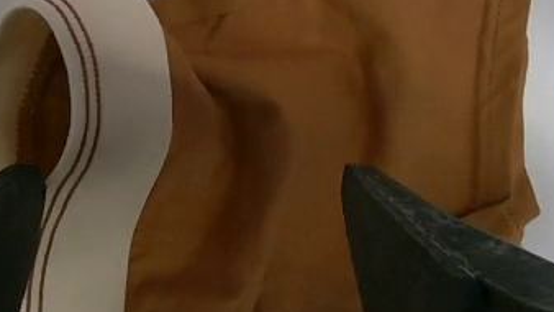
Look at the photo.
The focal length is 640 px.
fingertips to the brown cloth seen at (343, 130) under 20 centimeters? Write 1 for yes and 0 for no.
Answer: 1
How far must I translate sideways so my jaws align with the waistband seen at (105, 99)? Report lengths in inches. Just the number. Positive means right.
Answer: -0.8
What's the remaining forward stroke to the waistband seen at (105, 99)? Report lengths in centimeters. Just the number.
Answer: 1.5
